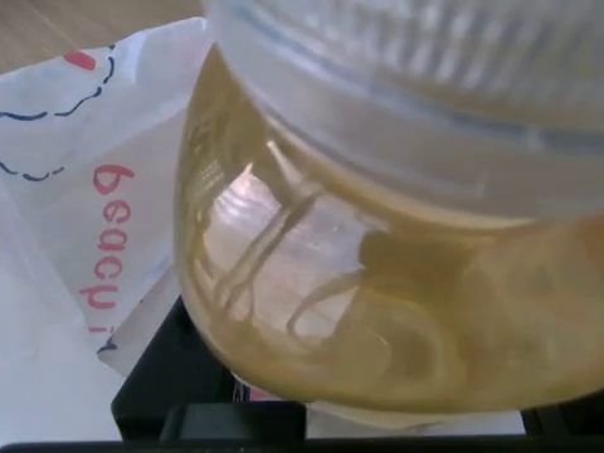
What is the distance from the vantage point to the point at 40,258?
15.3cm

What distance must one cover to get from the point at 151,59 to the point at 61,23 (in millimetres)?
328

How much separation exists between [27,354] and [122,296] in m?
0.042

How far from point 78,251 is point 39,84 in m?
0.062

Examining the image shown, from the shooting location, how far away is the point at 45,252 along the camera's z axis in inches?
6.13

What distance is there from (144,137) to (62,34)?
1.006 ft

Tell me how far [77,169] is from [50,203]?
0.016 meters

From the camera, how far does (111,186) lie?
17.6 centimetres

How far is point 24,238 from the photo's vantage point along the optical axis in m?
0.150

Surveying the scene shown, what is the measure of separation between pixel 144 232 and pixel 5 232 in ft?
0.161

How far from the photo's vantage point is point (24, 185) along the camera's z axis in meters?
0.154

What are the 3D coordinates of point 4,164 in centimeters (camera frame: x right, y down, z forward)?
(-10.2, -2.2, 14.9)

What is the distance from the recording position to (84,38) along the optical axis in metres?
0.385

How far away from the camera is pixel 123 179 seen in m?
0.178

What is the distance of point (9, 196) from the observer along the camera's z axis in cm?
14.9

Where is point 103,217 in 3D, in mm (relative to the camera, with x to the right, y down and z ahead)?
(-81, -4, 175)

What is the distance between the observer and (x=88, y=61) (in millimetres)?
160

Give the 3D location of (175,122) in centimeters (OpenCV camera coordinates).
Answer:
(-5.3, -4.4, 17.8)
